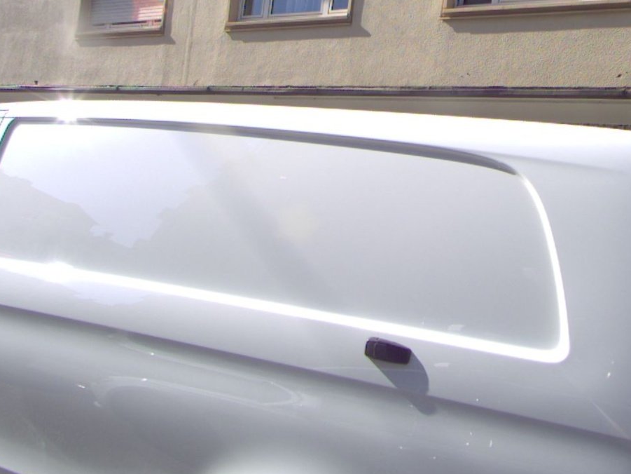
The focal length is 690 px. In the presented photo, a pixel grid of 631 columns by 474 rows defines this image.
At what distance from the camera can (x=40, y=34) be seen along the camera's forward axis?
44.4 feet

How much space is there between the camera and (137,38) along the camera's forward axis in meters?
11.9

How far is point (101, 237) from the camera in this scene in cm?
248

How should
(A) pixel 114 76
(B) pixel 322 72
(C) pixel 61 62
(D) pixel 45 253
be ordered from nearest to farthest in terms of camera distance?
(D) pixel 45 253 → (B) pixel 322 72 → (A) pixel 114 76 → (C) pixel 61 62

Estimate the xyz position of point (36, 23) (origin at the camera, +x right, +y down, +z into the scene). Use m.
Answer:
(-5.24, -3.89, 13.62)

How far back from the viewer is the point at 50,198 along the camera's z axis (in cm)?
270

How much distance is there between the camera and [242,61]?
1042 centimetres

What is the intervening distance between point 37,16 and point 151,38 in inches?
132

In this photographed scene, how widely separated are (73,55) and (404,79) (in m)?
6.99

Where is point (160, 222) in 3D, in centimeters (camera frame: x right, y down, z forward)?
(-51, -5, 235)

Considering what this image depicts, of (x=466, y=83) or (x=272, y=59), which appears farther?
(x=272, y=59)

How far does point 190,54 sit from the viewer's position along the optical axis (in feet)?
36.6

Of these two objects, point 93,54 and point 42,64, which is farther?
point 42,64

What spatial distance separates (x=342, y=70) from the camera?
9.38 m

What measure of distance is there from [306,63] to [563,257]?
27.9ft

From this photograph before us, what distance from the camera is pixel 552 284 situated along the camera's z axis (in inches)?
60.8

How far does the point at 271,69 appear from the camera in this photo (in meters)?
10.1

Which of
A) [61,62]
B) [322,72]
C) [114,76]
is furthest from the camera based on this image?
[61,62]

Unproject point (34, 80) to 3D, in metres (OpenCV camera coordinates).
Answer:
(-5.25, -2.84, 13.55)

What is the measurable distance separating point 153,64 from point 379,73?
440 centimetres

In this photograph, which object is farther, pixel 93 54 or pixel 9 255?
pixel 93 54

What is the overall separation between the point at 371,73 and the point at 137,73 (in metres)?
4.66

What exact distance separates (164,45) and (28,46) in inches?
150
